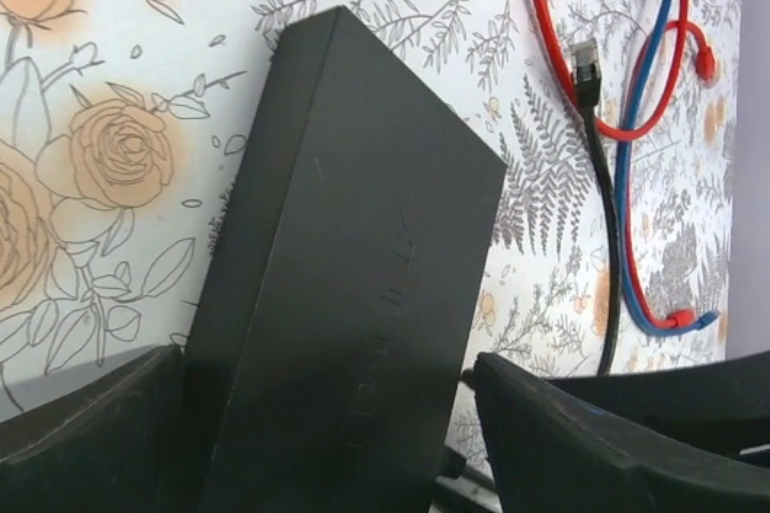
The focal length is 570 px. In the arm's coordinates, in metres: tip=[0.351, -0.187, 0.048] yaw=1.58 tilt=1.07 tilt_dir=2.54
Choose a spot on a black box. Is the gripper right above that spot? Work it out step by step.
Black box: at (327, 345)
Where the gripper would land: (315, 362)
Gap right in the image ≈ 0.004 m
Gap up in the image ≈ 0.004 m
Image right, in the arm's axes = (cos(yaw), sin(yaw)) = (cos(1.58), sin(1.58)) = (-0.009, 1.000)
Image up, in the arm's axes = (-sin(yaw), cos(yaw)) = (-1.000, -0.009)
Move = gap right × image right + gap up × image up = 0.004 × (-0.009, 1.000) + 0.004 × (-1.000, -0.009) = (-0.004, 0.004) m
New position = tip + move = (0.351, -0.187) + (-0.004, 0.004) = (0.347, -0.183) m
Distance to move = √((-0.004)² + 0.004²) = 0.006 m
Lined up (within 0.02 m)? 0.006 < 0.02, so yes
